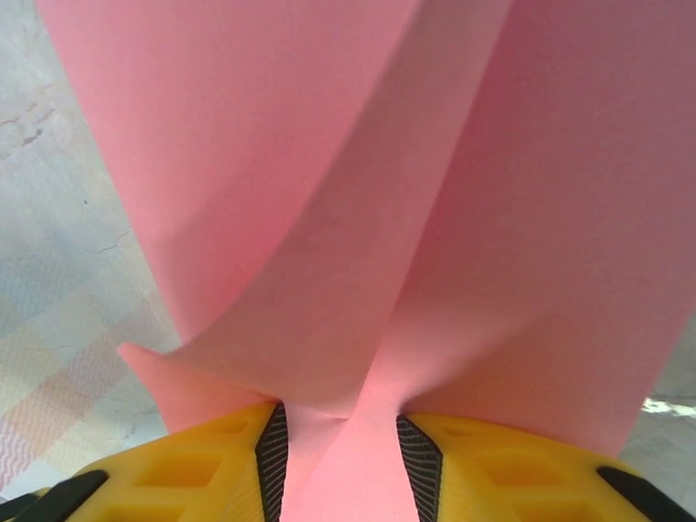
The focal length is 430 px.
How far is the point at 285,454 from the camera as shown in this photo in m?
0.093

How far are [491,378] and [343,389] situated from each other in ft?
0.101

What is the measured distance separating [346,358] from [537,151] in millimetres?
50

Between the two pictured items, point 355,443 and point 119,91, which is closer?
point 119,91

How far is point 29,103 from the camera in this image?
0.082 metres

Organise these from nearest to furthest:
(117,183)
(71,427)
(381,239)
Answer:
(381,239) < (117,183) < (71,427)

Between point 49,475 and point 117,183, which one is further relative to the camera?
point 49,475

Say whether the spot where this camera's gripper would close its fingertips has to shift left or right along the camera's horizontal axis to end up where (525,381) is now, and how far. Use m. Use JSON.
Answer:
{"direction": "right", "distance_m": 0.029}

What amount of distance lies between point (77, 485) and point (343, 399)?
0.049 meters

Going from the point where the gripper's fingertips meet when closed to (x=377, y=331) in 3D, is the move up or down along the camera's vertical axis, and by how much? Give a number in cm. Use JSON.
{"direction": "up", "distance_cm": 2.3}

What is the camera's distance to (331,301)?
7.4 centimetres

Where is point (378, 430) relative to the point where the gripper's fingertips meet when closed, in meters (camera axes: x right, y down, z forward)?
(0.007, 0.002, 0.002)

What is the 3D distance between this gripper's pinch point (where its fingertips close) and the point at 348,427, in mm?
7

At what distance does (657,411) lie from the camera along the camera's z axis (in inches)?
2.49

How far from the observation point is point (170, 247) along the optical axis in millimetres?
88

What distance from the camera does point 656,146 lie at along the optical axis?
0.045 m

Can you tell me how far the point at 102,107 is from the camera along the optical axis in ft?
0.244

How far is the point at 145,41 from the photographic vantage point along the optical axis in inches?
2.47

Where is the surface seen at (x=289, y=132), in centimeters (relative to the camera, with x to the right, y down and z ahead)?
(-0.8, -1.9, 6.1)

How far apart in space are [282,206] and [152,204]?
0.101ft

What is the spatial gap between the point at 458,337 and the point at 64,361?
14.7 centimetres

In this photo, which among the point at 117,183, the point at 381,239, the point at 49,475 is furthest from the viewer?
the point at 49,475

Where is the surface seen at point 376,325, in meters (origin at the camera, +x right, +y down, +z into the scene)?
(0.006, 0.011, 0.076)

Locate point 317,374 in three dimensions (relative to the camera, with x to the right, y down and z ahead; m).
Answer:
(-0.005, 0.023, 0.087)

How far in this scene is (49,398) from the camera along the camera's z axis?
18.5 cm

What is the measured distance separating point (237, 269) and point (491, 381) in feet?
0.167

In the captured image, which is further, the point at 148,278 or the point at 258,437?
the point at 148,278
